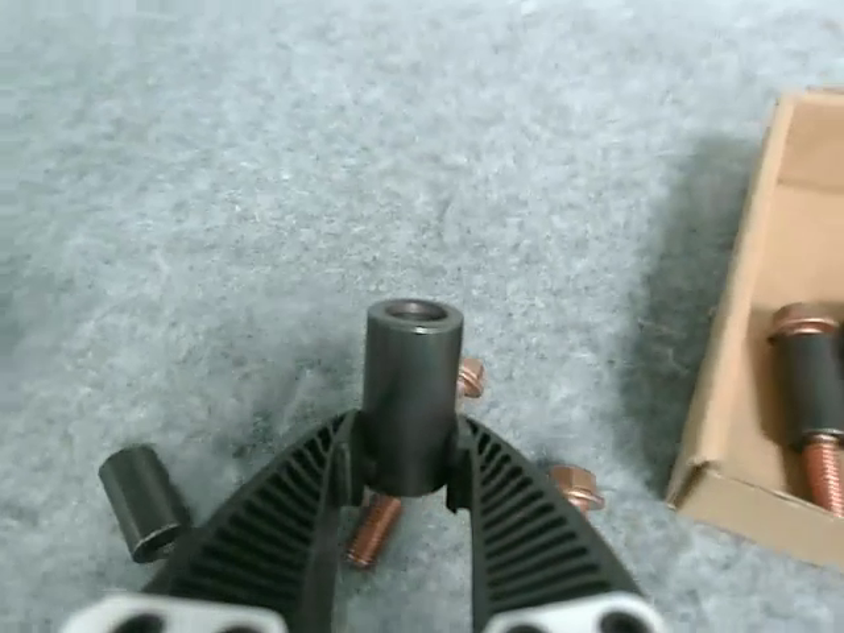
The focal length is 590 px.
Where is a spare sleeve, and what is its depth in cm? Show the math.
Pixel: (143, 501)
Edges: (119, 451), (165, 545)
Apparent span = √((165 - 119)² + (545 - 451)²) = 105 px
Physical span ≈ 3.5 cm
Distance from the camera = focal length · physical span / apparent span = 590 · 3.5 / 105 = 19.7 cm
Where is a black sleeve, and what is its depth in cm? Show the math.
Pixel: (412, 356)
Edges: (402, 496), (417, 298)
Apparent span = √((417 - 402)² + (496 - 298)²) = 199 px
Physical span ≈ 4.1 cm
Distance from the camera = focal length · physical span / apparent span = 590 · 4.1 / 199 = 12.2 cm
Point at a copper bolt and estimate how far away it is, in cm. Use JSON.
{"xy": [375, 529], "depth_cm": 17.9}
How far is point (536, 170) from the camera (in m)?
0.26
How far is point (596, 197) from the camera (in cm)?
25.0
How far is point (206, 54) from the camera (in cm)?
34.5
